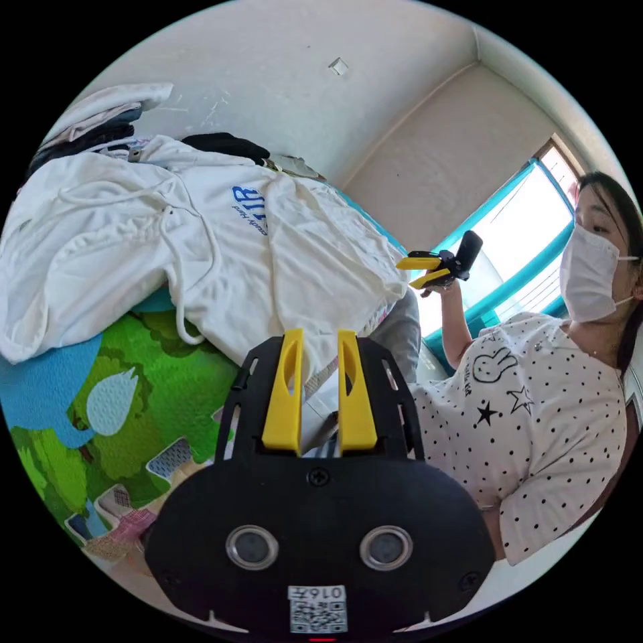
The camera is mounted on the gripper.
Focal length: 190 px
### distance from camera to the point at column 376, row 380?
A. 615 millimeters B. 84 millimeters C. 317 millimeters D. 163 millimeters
B.

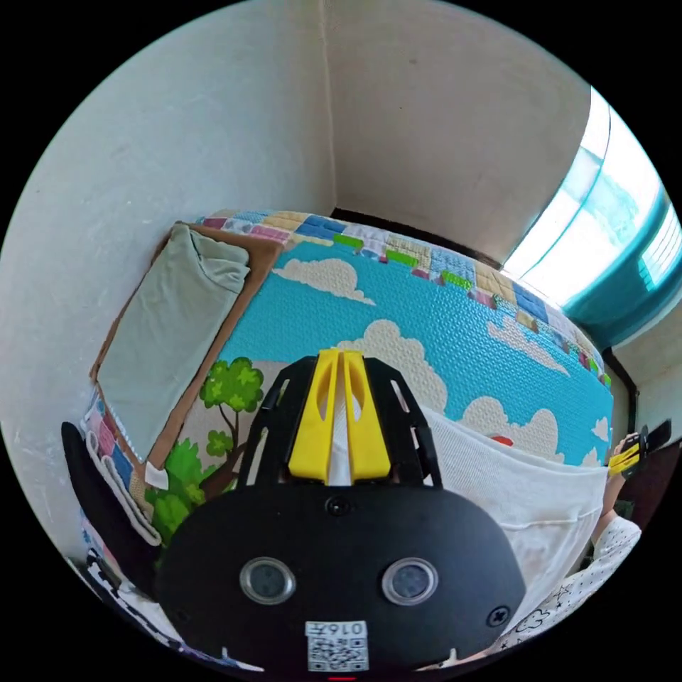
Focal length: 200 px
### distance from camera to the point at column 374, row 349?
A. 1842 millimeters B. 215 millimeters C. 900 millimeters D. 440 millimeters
B.

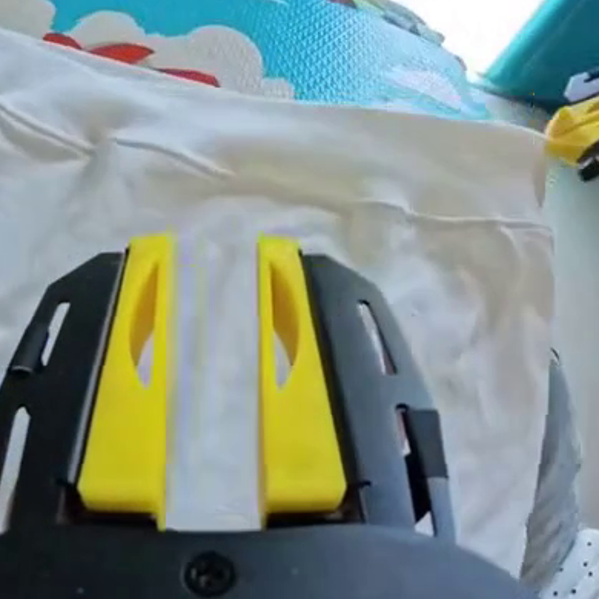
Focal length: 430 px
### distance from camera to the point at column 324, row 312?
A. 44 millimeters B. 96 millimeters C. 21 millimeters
B.

